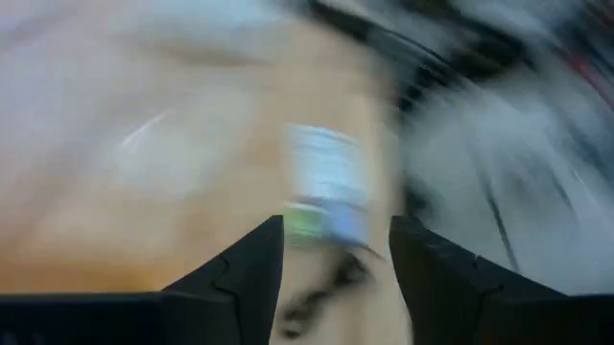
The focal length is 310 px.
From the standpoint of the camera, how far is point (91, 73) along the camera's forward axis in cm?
33.1

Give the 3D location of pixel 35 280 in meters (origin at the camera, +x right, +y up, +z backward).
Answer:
(-0.200, -0.077, -0.224)

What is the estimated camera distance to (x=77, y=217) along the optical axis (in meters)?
0.26

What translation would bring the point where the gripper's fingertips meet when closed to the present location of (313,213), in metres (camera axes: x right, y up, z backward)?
(-0.006, -0.026, -0.262)

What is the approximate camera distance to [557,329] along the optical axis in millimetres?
43

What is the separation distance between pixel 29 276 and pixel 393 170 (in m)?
0.44

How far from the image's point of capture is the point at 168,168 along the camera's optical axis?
1.038ft

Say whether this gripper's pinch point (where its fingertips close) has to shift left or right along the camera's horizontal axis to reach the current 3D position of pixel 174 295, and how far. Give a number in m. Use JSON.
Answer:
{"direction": "left", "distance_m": 0.026}

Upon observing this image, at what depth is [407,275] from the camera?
91 mm

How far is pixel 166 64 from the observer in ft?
1.26

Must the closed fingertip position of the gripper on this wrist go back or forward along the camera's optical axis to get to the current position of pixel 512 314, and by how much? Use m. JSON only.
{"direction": "back", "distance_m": 0.059}

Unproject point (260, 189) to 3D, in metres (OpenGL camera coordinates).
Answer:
(-0.056, -0.016, -0.356)

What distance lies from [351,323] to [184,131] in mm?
276

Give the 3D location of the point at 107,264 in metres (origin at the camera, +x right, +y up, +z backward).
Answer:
(-0.164, -0.073, -0.250)

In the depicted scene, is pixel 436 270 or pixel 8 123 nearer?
pixel 436 270

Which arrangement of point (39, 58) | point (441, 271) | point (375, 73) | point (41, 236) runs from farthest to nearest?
point (375, 73) → point (39, 58) → point (41, 236) → point (441, 271)

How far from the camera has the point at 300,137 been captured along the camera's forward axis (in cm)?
42.8

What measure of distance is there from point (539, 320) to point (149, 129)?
357 mm

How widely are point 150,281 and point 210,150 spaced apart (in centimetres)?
15.0

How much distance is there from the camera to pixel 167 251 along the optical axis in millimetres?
276

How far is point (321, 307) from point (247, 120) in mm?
241

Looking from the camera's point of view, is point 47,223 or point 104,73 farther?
point 104,73

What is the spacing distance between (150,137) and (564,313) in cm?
35.2

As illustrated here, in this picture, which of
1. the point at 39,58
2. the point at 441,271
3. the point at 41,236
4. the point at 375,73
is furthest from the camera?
the point at 375,73

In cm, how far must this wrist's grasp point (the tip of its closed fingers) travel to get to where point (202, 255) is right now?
21.7

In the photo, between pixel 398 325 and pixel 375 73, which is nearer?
pixel 398 325

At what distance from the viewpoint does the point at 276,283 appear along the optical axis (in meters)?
0.09
